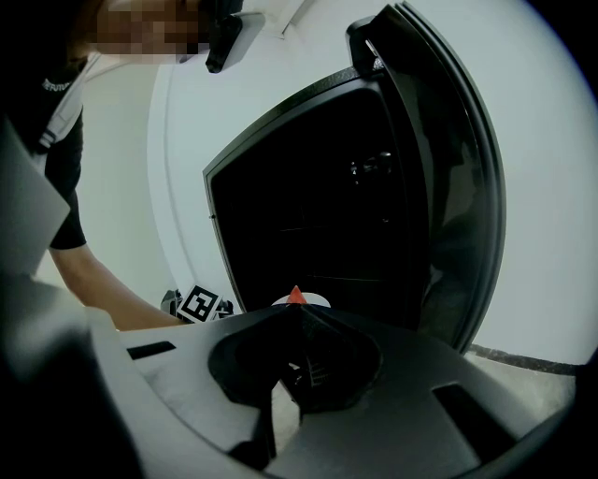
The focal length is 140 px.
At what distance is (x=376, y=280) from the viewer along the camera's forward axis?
0.367 meters

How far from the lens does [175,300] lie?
1.793ft

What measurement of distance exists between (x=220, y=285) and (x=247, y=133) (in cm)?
67.6

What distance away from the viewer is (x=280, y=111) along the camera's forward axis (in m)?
0.138

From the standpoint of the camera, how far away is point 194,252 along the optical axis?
0.561 metres

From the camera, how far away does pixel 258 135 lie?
0.542 feet

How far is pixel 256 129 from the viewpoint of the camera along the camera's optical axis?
0.164m

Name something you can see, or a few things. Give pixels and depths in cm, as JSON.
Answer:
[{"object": "black fridge", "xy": [309, 216], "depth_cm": 40.9}]

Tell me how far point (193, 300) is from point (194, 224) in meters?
0.491

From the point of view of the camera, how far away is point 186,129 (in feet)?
1.578

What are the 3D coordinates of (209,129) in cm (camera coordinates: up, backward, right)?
(54.2, -53.8, -45.8)

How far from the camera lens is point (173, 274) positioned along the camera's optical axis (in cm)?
51.2

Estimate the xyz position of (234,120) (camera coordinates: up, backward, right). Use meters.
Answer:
(0.601, -0.567, -0.336)

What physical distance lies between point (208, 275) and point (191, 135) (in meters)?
0.699

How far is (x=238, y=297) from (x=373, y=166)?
0.367 m

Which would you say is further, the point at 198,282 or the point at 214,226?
the point at 198,282

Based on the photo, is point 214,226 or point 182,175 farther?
point 182,175

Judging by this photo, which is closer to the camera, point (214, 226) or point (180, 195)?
point (214, 226)
